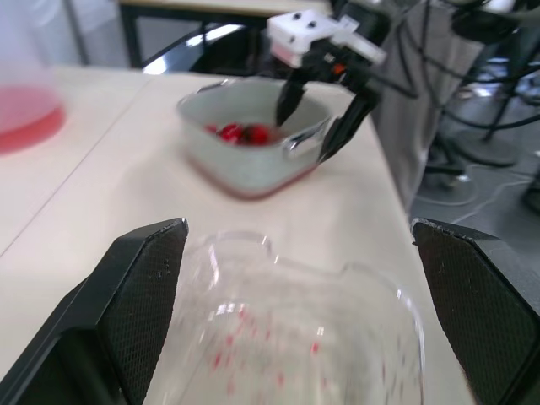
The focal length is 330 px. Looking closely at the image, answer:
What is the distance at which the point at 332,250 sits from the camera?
311mm

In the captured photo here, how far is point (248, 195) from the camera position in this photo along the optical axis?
365 millimetres

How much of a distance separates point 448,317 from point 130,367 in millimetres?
73

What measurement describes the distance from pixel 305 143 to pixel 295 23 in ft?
0.39

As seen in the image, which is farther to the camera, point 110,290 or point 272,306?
point 272,306

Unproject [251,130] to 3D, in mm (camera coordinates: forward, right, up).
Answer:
(419, -26, 95)

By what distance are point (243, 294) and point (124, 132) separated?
0.32 meters

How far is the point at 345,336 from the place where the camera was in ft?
0.81

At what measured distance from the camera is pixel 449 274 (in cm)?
8.2

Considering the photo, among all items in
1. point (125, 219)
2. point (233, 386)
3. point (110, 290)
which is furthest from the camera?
point (125, 219)

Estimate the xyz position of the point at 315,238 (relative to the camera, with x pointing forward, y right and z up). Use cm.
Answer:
(32.1, 4.1, -3.1)

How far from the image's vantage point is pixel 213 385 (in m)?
0.22

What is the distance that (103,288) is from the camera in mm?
61

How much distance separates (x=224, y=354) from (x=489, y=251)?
0.21m

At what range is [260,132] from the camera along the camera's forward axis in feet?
1.38

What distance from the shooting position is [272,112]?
45.4 centimetres

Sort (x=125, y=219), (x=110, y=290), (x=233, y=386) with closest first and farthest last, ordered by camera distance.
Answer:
1. (x=110, y=290)
2. (x=233, y=386)
3. (x=125, y=219)

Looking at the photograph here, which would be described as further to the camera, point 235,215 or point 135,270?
point 235,215

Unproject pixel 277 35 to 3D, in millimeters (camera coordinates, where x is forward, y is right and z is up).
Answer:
(269, 4, 139)

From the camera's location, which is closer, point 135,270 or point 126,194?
point 135,270

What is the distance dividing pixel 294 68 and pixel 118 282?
0.30m

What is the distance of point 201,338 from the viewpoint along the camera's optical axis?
0.794 feet
